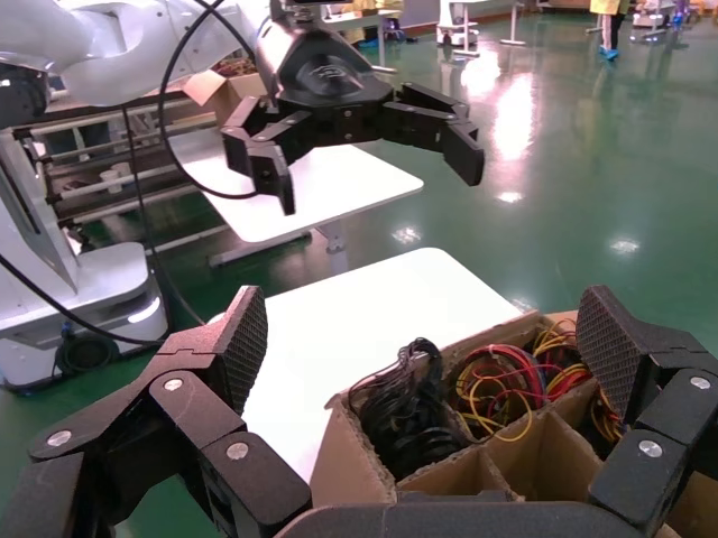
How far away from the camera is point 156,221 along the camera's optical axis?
2888mm

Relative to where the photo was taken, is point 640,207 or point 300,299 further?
point 640,207

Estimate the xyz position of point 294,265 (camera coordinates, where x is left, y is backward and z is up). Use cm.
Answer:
(32.1, -249.0, 1.9)

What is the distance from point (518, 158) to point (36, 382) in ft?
9.30

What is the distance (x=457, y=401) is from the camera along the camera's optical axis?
489mm

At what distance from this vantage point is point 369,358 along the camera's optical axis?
89.1 cm

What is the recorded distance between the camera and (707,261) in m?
2.05

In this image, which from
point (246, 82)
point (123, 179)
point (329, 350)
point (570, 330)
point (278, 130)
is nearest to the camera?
point (278, 130)

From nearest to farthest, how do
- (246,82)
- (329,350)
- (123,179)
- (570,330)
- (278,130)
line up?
(278,130)
(570,330)
(329,350)
(246,82)
(123,179)

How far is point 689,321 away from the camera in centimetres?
175.9

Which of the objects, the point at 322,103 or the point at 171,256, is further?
the point at 171,256

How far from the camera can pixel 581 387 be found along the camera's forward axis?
0.47 m

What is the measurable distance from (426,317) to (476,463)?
1.829 feet

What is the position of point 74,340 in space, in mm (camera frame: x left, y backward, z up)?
(1018, -1806, -257)

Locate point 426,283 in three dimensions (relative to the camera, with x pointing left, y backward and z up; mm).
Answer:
(-152, -1081, -31)

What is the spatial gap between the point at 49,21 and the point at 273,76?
0.986 ft

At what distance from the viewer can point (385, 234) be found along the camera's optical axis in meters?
2.52

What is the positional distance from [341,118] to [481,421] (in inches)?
12.25

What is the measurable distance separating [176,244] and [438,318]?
1.96 metres

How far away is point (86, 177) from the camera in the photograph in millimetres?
2367

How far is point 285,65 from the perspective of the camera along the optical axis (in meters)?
0.34

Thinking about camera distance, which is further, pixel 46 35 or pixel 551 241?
pixel 551 241

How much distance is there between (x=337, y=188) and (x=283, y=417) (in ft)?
3.01
